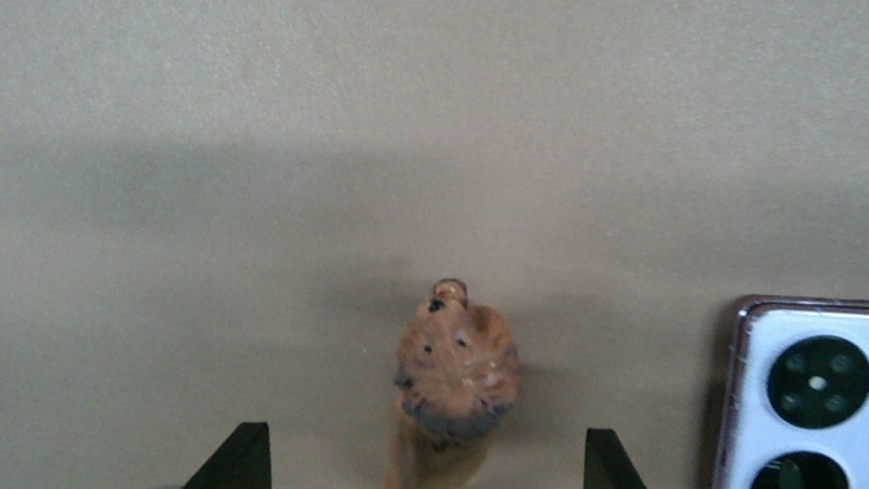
In the camera image, which side of the gripper is the phone seen at column 830, row 419 on: left or right? Answer: right
To end up at the phone seen at column 830, row 419, should the lion statue seen at column 446, row 413 be nudged left or right? Answer: right
Can you tell me whether the gripper should move up or down in the image to get closer to the lion statue seen at column 446, row 413? Answer: up
Advancing 1 inch: do the gripper fingertips stop short of the phone seen at column 830, row 419? Write 1 for yes and 0 for no. Answer: 0
